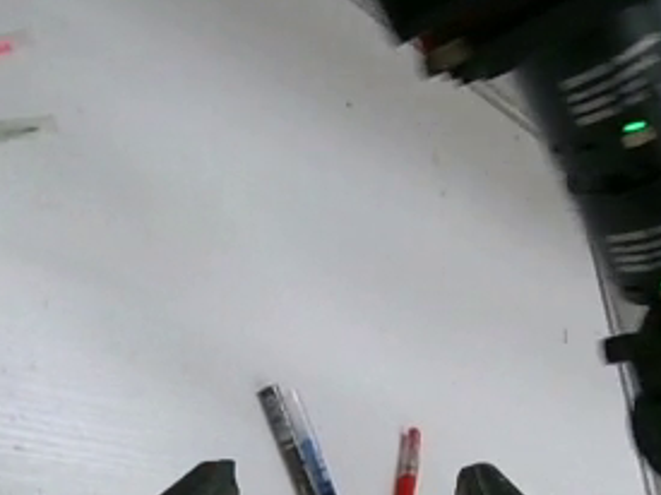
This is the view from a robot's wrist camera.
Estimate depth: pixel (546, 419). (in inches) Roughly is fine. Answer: It's 30in away.
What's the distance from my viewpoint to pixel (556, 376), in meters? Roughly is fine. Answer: Roughly 0.80m.
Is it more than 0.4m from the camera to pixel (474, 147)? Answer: yes
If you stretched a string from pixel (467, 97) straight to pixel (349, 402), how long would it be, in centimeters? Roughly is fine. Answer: Just about 40cm.
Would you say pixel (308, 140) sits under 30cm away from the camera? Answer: no
